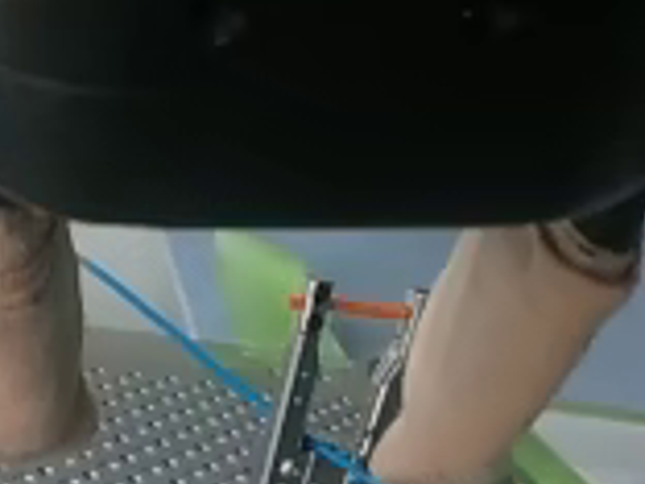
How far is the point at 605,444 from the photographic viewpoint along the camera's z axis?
2.432 feet

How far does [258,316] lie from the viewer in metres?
0.77

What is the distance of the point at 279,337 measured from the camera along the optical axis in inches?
30.05

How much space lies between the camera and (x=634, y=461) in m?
0.73

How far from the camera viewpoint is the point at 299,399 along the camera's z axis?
0.998 feet

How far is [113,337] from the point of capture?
27.62 inches

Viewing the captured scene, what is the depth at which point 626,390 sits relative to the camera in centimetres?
86.7

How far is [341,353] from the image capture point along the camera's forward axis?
768 millimetres

